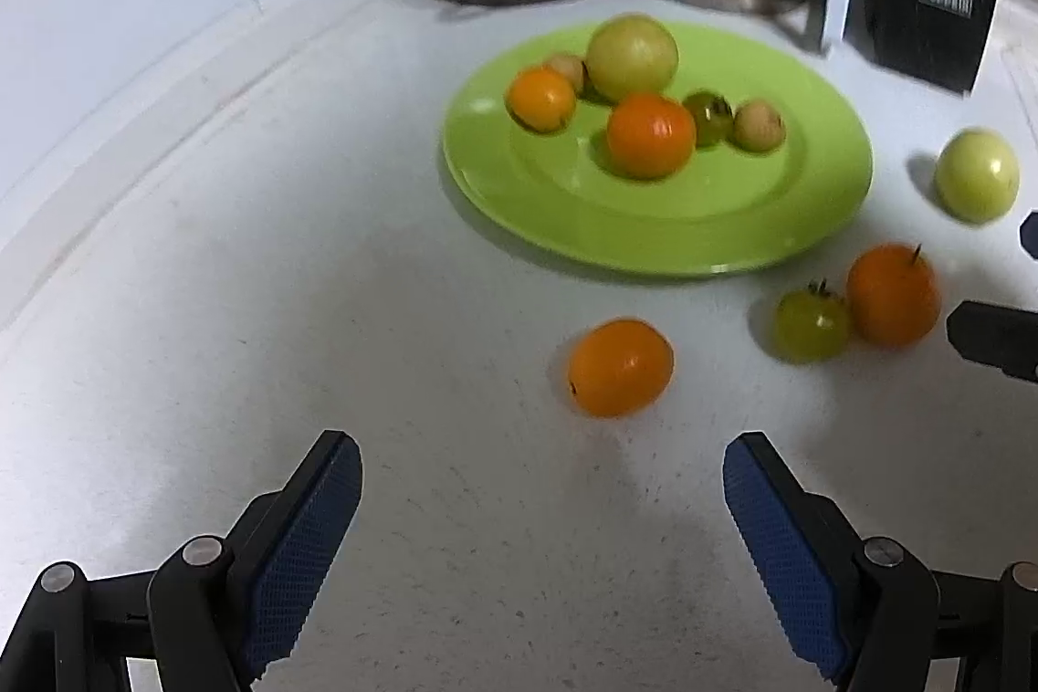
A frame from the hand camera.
<question>I'd like to know the width of the orange @ [622, 364].</question>
<answer>Around 3.4 centimeters, I'd say.</answer>
<question>Between the green plate and the orange @ [622, 364], which is nearer the lens?</question>
<answer>The orange is closer to the camera.</answer>
